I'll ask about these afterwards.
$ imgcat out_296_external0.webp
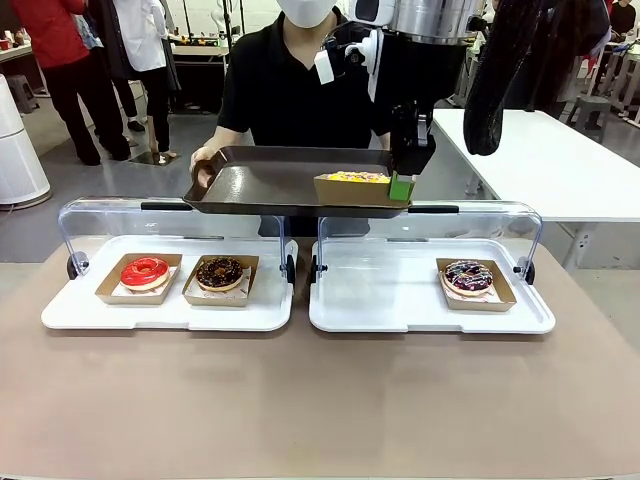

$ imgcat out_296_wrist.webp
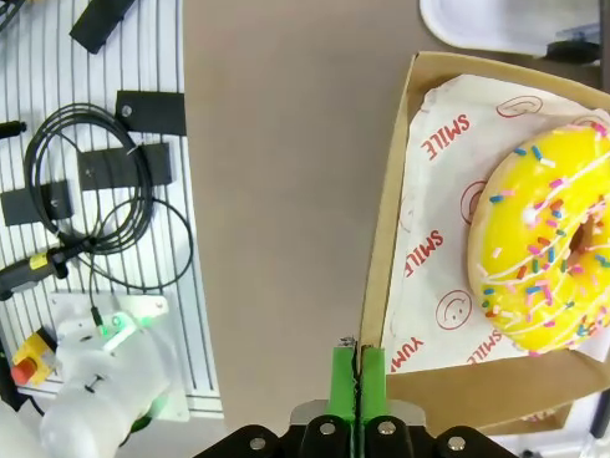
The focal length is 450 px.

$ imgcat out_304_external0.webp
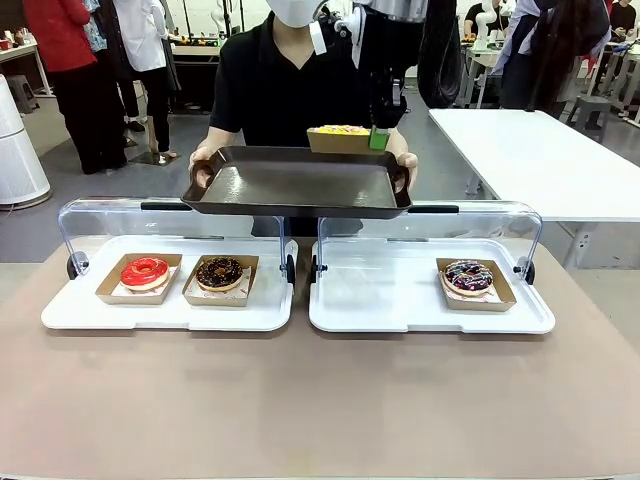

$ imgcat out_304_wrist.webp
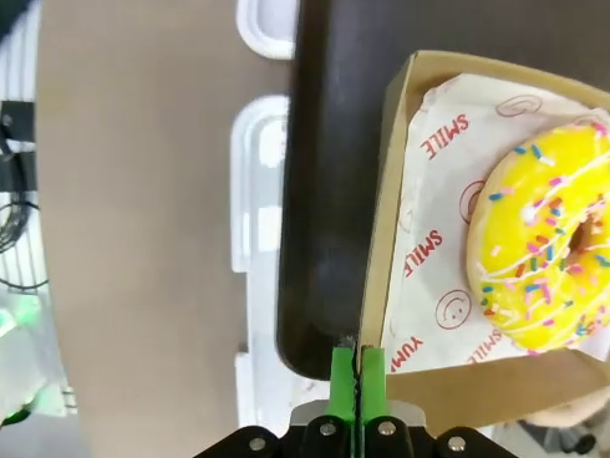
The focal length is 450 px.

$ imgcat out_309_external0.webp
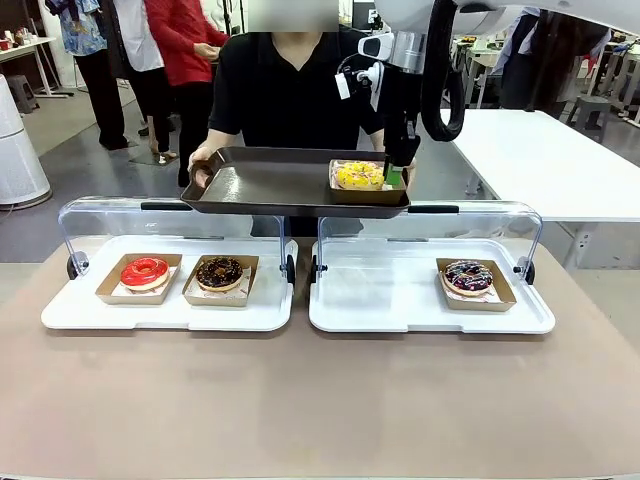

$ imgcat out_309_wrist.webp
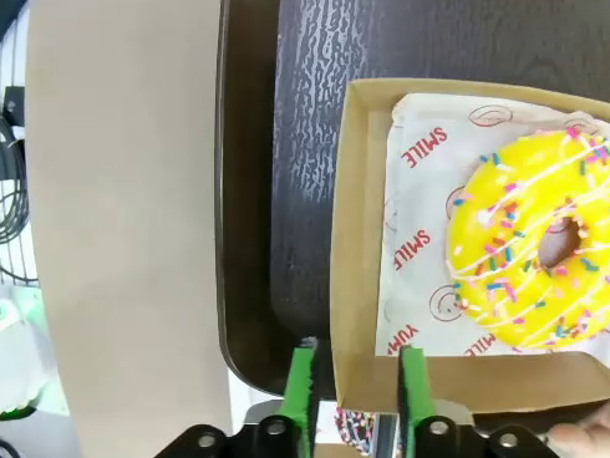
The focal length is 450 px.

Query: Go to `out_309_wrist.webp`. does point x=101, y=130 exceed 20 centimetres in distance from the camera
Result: Yes.
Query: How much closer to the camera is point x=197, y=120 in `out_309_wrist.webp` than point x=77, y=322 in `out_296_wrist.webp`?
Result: 27.7 centimetres.
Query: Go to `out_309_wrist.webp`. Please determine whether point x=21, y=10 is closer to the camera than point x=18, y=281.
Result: Yes.
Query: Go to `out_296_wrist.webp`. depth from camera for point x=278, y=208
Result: ~47.5 centimetres.
